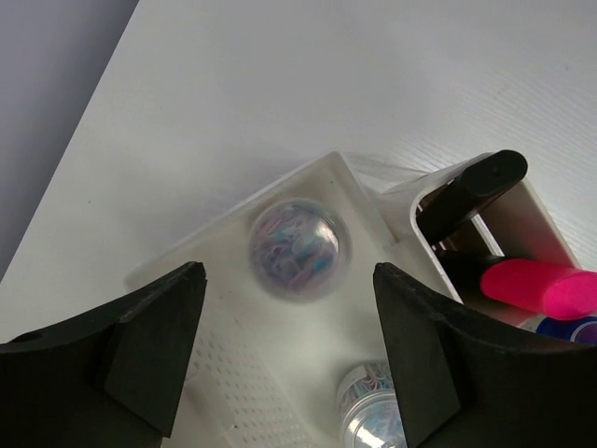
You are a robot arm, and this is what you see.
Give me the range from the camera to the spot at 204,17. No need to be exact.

254 mm

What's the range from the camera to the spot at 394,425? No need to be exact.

222 mm

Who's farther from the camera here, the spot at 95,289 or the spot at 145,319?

the spot at 95,289

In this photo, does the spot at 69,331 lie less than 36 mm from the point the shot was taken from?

no

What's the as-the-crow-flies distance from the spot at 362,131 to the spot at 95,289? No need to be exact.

229 mm

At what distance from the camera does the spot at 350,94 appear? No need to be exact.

256 mm

